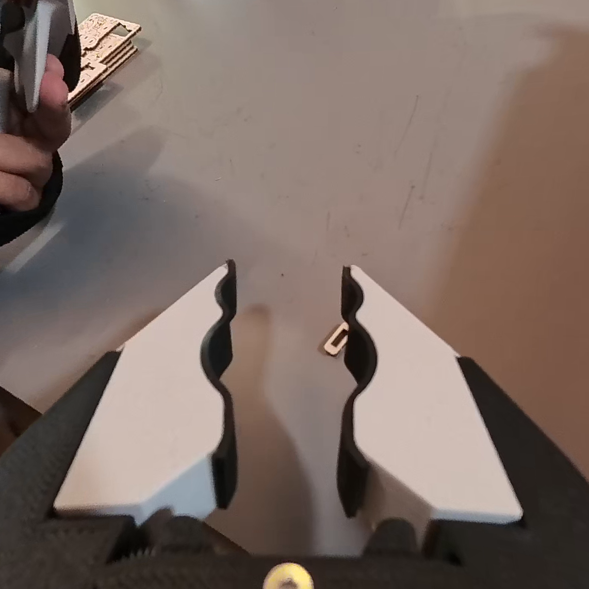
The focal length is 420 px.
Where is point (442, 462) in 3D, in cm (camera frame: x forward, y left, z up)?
(6.9, -2.5, -2.8)

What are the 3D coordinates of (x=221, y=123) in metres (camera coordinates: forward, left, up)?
(0.294, 0.052, 0.120)

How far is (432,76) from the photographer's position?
257mm

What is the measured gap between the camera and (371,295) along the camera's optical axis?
0.376 feet

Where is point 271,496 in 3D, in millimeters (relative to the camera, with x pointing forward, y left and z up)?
(162, 9, -79)

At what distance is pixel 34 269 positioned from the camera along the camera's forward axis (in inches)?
10.70

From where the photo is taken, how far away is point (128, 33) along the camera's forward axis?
0.40 meters

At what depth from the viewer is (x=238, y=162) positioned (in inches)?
10.53

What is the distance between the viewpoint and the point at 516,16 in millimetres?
262

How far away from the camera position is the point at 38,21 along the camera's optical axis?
0.612ft

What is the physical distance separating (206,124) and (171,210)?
78mm

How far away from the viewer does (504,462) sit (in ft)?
0.23

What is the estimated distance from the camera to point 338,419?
169mm
